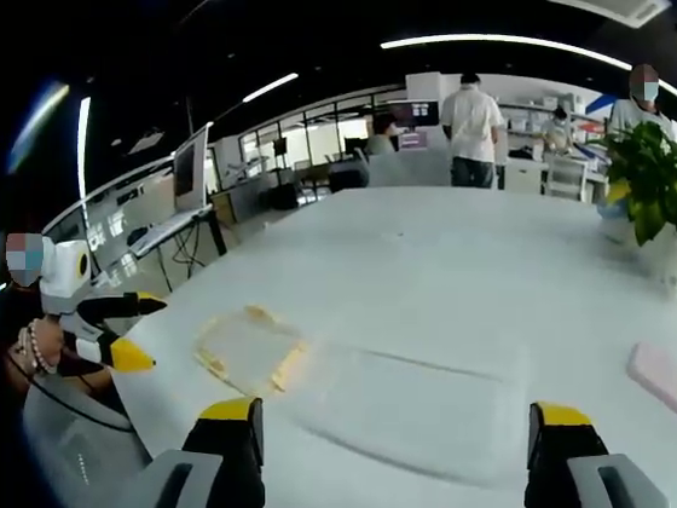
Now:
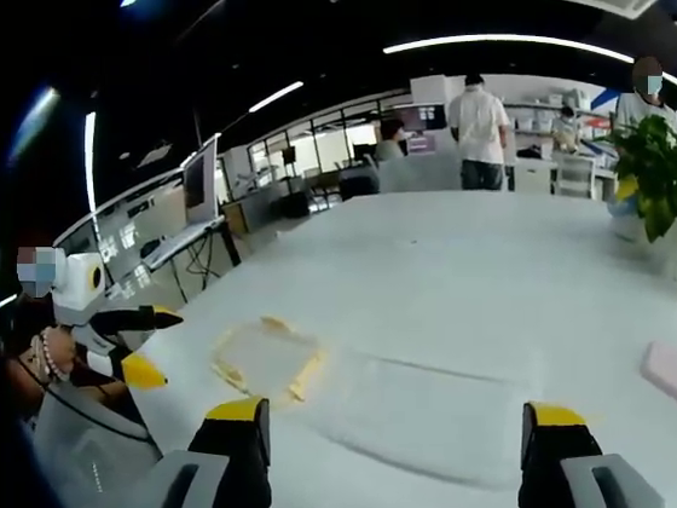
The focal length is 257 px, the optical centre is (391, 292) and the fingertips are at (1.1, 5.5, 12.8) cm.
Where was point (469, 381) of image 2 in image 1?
[455, 376]
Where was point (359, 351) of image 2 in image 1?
[344, 343]
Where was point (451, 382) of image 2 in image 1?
[437, 377]
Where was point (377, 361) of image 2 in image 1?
[362, 353]
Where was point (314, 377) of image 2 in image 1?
[296, 368]
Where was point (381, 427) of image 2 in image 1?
[365, 420]
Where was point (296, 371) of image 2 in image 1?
[278, 362]
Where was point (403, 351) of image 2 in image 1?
[388, 344]
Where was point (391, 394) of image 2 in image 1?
[375, 387]
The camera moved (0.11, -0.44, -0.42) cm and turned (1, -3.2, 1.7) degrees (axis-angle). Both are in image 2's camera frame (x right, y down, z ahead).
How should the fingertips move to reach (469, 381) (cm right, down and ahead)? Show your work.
Match in image 1: (455, 376)
Lens distortion: small
With the camera's turn undone = (455, 376) rotated by (-1, 3.2, -1.7) degrees = (474, 380)
Parallax in x = 474 - 469 = 5 px, too small to triangulate
Estimated depth ~ 23.4 cm
Right of the camera ~ 7.7 cm
Down from the camera ~ 8.7 cm
Offset = (right, down, depth) - fingertips = (7.7, 8.7, 23.4) - (1.1, 5.5, 12.8) = (6.6, 3.2, 10.6) cm
Would the fingertips close on that exact spot? no
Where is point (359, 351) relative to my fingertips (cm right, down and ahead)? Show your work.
Match in image 1: (344, 343)
Lens distortion: small
With the camera's turn undone = (344, 343) rotated by (-1, 3.2, -1.7) degrees = (360, 348)
Parallax in y = 348 - 351 = -3 px, too small to triangulate
Estimated depth ~ 29.6 cm
Right of the camera = (x - centre x) * depth / focal length = (359 - 391) * 29.6 / 257 = -3.7 cm
Down from the camera = (y - centre y) * depth / focal length = (351 - 292) * 29.6 / 257 = 6.8 cm
Offset = (right, down, depth) - fingertips = (-3.7, 6.8, 29.6) - (1.1, 5.5, 12.8) = (-4.8, 1.3, 16.8) cm
Would the fingertips close on that exact spot? no
